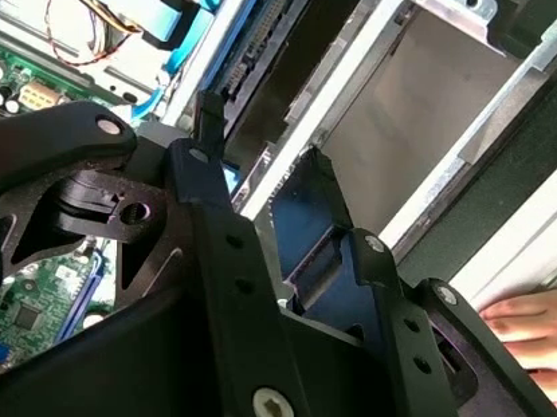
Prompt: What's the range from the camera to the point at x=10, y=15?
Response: 0.278 m

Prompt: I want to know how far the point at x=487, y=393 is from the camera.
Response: 0.108 m

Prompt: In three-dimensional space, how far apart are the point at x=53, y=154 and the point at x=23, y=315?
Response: 0.336 m

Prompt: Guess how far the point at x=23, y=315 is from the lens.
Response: 0.374 m

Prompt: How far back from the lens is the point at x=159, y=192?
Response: 0.109 m

